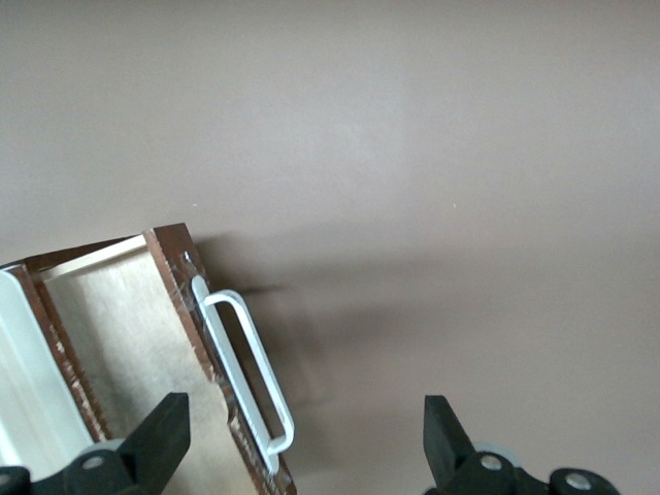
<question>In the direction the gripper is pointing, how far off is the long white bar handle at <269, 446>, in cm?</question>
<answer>15.9 centimeters</answer>
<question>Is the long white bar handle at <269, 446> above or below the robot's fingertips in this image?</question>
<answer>below</answer>
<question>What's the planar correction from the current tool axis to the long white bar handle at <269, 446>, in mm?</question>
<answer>left by 42 millimeters and down by 142 millimeters</answer>
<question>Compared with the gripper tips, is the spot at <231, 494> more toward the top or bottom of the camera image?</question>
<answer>bottom</answer>
